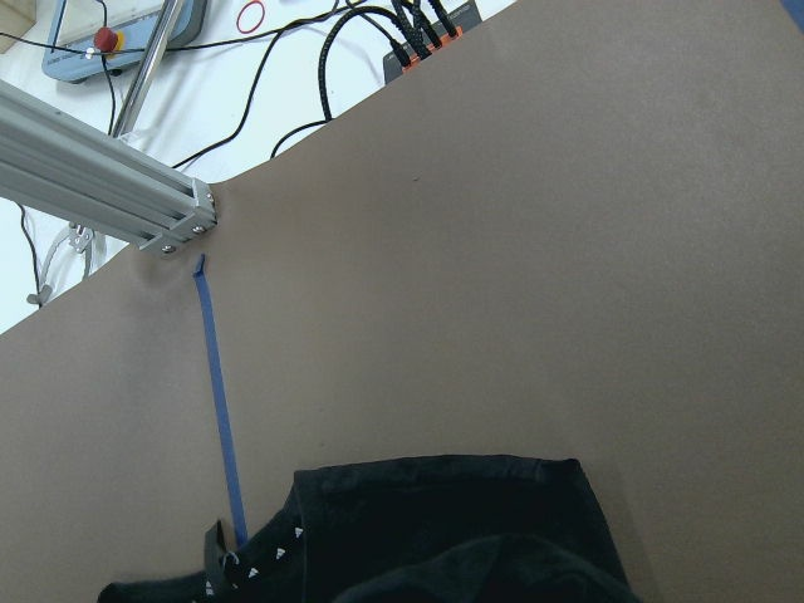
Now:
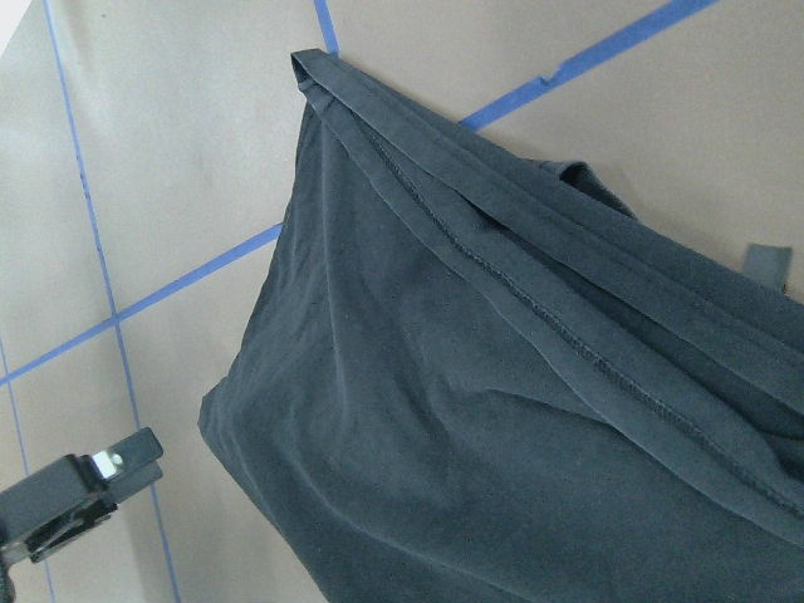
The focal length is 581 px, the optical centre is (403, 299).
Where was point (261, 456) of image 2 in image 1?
out of view
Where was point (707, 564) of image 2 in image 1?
out of view
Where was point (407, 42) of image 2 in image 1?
out of view
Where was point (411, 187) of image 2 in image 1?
out of view
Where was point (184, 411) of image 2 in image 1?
out of view
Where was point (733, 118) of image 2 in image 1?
out of view
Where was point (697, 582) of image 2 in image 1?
out of view
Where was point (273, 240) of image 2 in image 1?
out of view
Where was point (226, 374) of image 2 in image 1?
out of view
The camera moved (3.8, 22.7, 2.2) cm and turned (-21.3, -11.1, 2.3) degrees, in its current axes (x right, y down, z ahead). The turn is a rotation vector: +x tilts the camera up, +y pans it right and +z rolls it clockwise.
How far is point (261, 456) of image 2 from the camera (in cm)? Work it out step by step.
Same point in image 1: out of view, so can't triangulate
Depth ≈ 47.2 cm
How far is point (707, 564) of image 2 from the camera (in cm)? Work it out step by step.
Same point in image 1: out of view, so can't triangulate
Depth ≈ 26.4 cm
